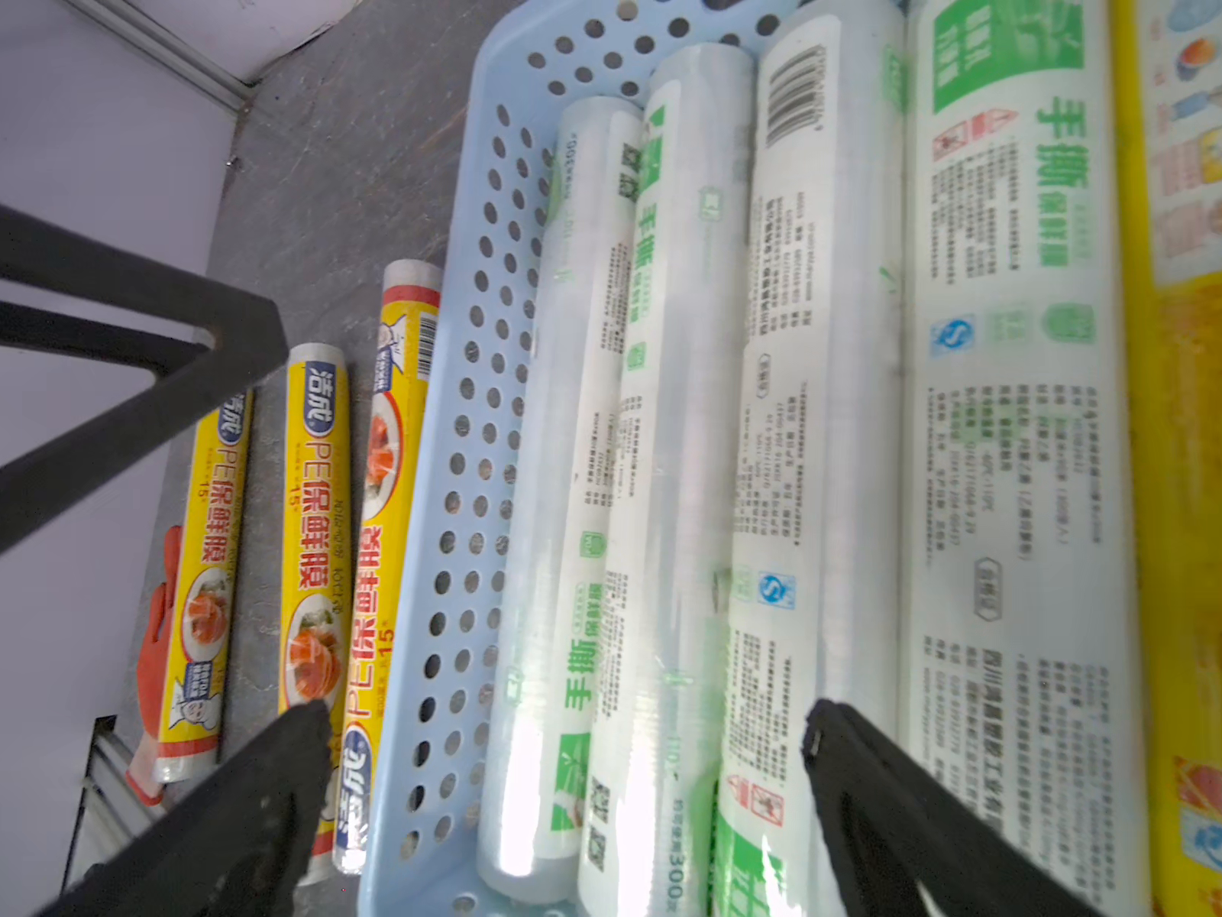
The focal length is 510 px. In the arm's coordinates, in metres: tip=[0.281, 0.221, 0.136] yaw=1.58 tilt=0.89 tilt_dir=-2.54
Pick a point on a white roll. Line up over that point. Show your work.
White roll: pixel (664, 628)
Spot straight below the gripper: (719, 676)
Offset right in the image ≈ -0.016 m
Offset up in the image ≈ 0.013 m
Image right, in the arm's axes = (cos(yaw), sin(yaw)) = (cos(1.58), sin(1.58)) = (-0.009, 1.000)
Image up, in the arm's axes = (-sin(yaw), cos(yaw)) = (-1.000, -0.009)
Move = offset right × image right + offset up × image up = -0.016 × (-0.009, 1.000) + 0.013 × (-1.000, -0.009) = (-0.013, -0.016) m
Target = tip + move = (0.281, 0.221) + (-0.013, -0.016) = (0.268, 0.205) m
Distance to move = √((-0.013)² + (-0.016)²) = 0.021 m
Already lined up (within 0.02 m)? 0.021 ≥ 0.02, so no
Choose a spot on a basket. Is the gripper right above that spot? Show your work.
Basket: pixel (562, 52)
Spot straight below the gripper: (719, 676)
Offset right in the image ≈ -0.043 m
Offset up in the image ≈ 0.232 m
Image right, in the arm's axes = (cos(yaw), sin(yaw)) = (cos(1.58), sin(1.58)) = (-0.009, 1.000)
Image up, in the arm's axes = (-sin(yaw), cos(yaw)) = (-1.000, -0.009)
Move = offset right × image right + offset up × image up = -0.043 × (-0.009, 1.000) + 0.232 × (-1.000, -0.009) = (-0.232, -0.045) m
Target = tip + move = (0.281, 0.221) + (-0.232, -0.045) = (0.049, 0.176) m
Distance to move = √((-0.232)² + (-0.045)²) = 0.236 m
Lined up (within 0.02 m)? 0.236 ≥ 0.02, so no
